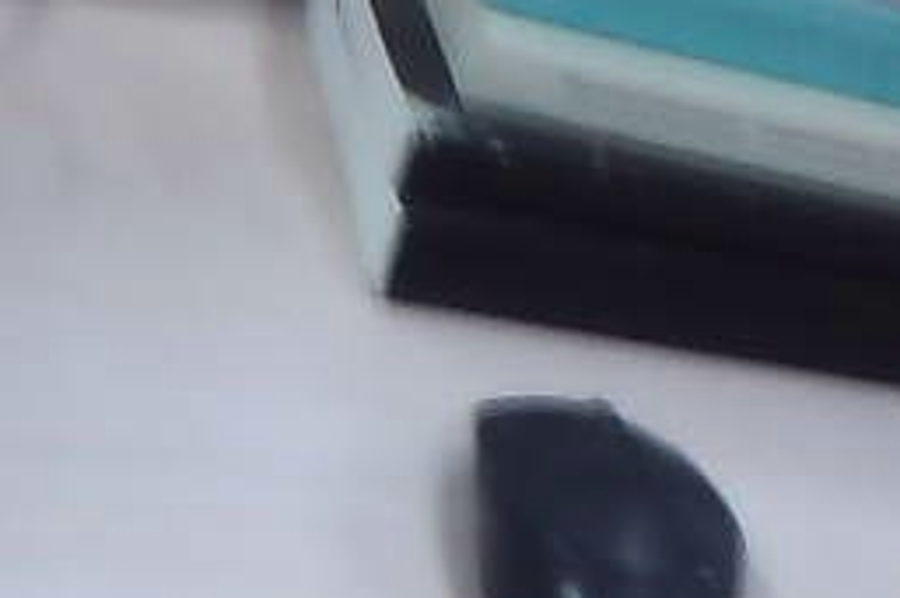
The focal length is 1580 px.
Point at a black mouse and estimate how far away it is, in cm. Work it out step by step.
Location: (604, 533)
Endpoints: (474, 540), (744, 540)
Size in pixels = 744 - 474 = 270 px
Actual size: about 6.1 cm
Distance = focal length * actual size / size in pixels = 1580 * 6.1 / 270 = 35.7 cm
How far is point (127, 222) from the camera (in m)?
0.45
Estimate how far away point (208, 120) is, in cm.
51.2
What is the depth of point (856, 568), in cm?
42.2
